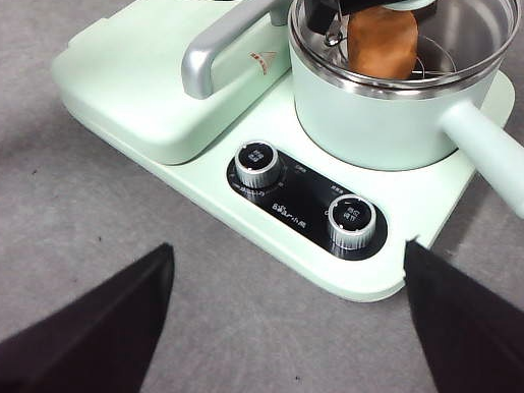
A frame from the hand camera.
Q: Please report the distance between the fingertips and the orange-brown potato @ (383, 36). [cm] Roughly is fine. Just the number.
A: 25
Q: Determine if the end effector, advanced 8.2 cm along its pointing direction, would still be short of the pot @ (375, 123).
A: yes
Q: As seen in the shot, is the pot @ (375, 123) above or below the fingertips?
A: above
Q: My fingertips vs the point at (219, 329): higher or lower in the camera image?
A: higher
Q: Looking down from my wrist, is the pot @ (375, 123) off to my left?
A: no
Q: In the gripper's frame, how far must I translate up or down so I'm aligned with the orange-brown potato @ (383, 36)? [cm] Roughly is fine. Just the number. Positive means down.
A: -3
